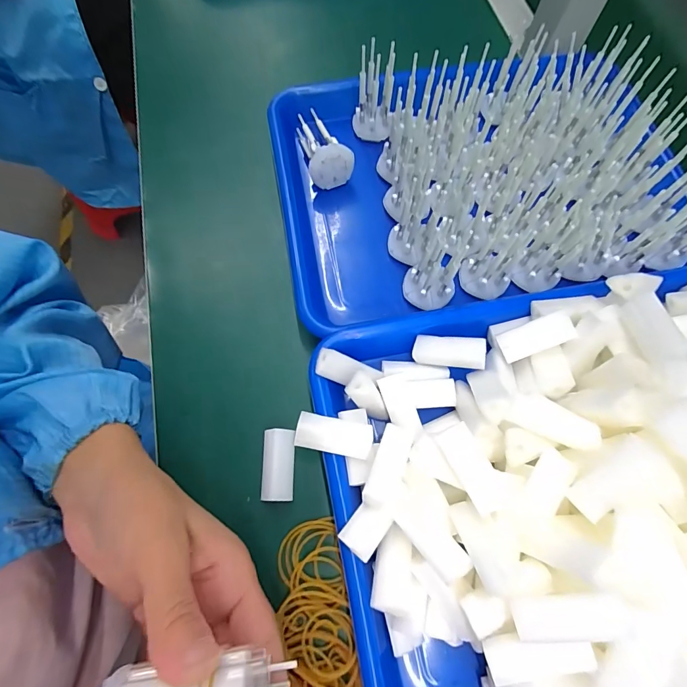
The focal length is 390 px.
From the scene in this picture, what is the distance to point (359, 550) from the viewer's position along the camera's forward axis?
215 mm

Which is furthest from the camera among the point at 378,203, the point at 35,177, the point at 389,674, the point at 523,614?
the point at 35,177

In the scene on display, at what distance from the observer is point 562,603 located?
0.17m

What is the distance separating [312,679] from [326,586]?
0.04m

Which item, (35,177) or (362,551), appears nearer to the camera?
(362,551)

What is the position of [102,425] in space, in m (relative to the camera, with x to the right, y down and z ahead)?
(-0.139, 0.047, 0.226)

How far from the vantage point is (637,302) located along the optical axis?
240 millimetres

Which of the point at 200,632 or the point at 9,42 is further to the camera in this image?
the point at 9,42

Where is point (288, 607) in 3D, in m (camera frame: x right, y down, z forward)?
(-0.033, 0.158, 0.233)

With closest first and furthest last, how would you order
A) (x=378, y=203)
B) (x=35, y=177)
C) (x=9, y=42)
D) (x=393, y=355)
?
(x=393, y=355) < (x=378, y=203) < (x=9, y=42) < (x=35, y=177)

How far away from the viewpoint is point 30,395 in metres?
0.23

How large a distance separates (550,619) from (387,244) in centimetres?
25.7

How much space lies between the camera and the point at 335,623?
233mm

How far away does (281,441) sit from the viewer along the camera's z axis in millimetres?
260

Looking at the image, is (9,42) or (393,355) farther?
(9,42)

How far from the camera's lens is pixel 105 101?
29.00 inches

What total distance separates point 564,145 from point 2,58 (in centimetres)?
90.2

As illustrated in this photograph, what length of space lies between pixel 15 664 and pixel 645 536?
0.30 meters

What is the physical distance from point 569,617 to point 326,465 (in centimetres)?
13.4

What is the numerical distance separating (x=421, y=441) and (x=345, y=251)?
0.17 meters

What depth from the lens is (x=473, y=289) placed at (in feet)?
1.00

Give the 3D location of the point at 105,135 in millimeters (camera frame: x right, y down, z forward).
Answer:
(-479, -420, 786)

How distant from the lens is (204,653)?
0.14 metres
